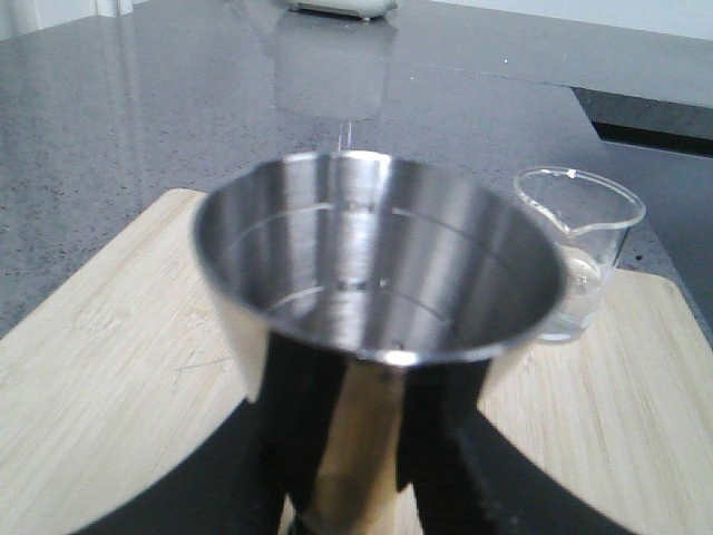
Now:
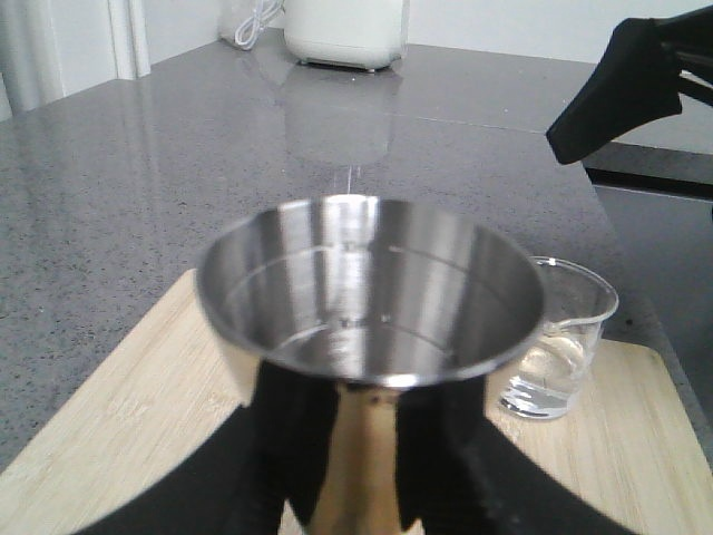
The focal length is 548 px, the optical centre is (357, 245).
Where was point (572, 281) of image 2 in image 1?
[591, 191]
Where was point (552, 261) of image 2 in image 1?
[571, 173]
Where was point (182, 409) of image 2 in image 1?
[161, 323]
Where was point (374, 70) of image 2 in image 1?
[369, 19]
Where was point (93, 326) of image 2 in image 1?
[63, 245]
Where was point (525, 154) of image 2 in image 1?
[526, 101]
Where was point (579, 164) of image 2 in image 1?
[582, 112]
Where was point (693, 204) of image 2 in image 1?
[694, 160]
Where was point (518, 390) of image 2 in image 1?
hidden
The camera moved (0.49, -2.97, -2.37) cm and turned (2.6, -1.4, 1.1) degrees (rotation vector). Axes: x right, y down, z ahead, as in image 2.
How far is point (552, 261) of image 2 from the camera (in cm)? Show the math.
In image 1: (571, 173)
Lens distortion: small
Corrected for the turn = (571, 173) rotated by (-2.6, 1.4, -1.1) degrees = (584, 193)
Shift in y = 193 − 261 = -68 px
Pixels from centre = 193 − 245 = -52 px
Depth = (focal length × move down − pixels from centre × move ahead) / shift = (548 × (-2.97) − (-52) × (-2.37)) / (-68) = (-1627.56 − 123.24) / (-68) = -1750.8 / (-68) = 25.7 cm
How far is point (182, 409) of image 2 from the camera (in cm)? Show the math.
In image 1: (161, 323)
Lens distortion: small
Corrected for the turn = (161, 323) rotated by (-2.6, 1.4, -1.1) degrees = (176, 351)
Shift in y = 351 − 409 = -58 px
Pixels from centre = 351 − 245 = 106 px
Depth = (focal length × move down − pixels from centre × move ahead) / shift = (548 × (-2.97) − 106 × (-2.37)) / (-58) = (-1627.56 − (-251.22)) / (-58) = -1376.34 / (-58) = 23.7 cm
